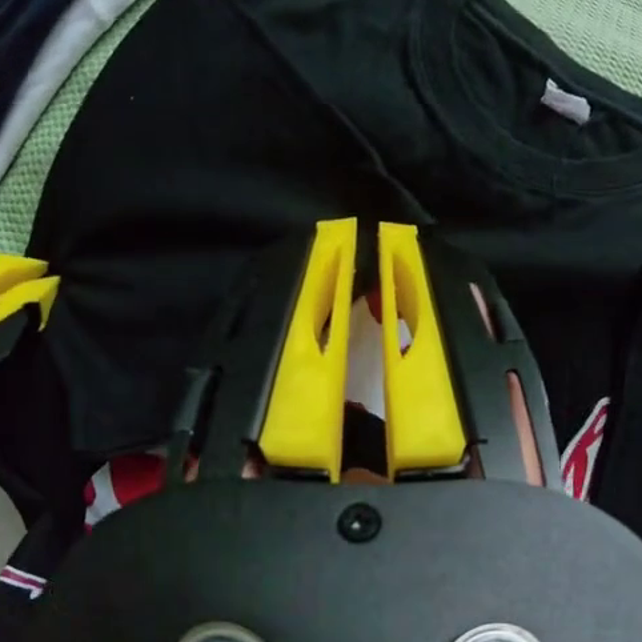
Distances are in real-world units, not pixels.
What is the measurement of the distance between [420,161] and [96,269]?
159mm

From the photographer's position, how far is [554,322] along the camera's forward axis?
14.1cm

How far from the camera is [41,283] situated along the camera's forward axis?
0.522 ft

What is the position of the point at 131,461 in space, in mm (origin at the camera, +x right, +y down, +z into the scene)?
(-87, 67, 159)

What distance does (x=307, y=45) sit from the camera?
159 millimetres

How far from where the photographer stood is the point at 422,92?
0.155 m

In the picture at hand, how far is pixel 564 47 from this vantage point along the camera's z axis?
6.02 inches

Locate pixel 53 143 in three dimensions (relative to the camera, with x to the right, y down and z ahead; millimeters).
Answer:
(-164, -94, 177)

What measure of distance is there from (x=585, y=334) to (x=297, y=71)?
18.5cm

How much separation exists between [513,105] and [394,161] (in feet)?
0.251

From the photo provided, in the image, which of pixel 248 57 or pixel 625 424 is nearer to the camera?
pixel 625 424

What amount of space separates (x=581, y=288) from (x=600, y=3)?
0.785 feet

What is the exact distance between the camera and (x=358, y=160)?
0.152 metres

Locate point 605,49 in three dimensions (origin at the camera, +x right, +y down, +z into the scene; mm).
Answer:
(183, -168, 150)

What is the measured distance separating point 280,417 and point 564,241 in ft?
0.464

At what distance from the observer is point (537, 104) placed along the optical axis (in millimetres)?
151

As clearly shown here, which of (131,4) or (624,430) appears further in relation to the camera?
(131,4)

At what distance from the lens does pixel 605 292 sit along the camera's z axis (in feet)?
0.441

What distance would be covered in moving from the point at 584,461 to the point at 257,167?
201 millimetres

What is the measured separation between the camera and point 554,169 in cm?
14.7
